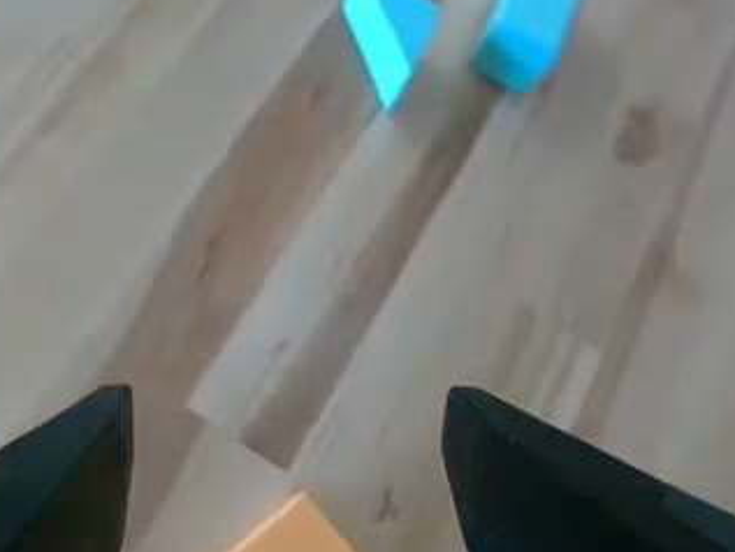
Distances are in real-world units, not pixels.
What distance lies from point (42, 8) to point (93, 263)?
12.3cm

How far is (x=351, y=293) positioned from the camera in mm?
305

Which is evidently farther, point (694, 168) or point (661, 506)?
point (694, 168)

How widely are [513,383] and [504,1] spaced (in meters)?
0.17

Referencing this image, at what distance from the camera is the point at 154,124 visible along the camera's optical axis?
30.6 centimetres

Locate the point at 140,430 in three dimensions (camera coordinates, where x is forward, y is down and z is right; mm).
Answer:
(260, 56, -82)

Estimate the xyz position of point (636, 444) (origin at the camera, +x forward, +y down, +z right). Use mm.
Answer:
(319, 67, 104)

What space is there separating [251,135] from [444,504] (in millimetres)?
167

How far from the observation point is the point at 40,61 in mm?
301

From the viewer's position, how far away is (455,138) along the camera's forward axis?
34.9cm

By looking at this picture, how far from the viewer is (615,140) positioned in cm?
37.4

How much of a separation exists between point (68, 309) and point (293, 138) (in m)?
0.12

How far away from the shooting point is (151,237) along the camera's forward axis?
288 mm

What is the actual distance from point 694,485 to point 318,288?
0.17m

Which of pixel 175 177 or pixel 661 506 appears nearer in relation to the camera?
pixel 661 506

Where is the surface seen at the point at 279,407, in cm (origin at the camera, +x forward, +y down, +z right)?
(28.0, 4.9, -3.4)

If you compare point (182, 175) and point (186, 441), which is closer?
point (186, 441)

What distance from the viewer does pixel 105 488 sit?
3.28 inches

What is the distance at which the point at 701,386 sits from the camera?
13.31 inches

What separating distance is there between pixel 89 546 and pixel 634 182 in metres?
0.34

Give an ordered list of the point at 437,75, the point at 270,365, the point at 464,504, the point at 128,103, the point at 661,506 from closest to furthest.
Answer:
the point at 661,506
the point at 464,504
the point at 270,365
the point at 128,103
the point at 437,75

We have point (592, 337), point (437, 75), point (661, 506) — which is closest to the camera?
point (661, 506)

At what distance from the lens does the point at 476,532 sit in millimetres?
100
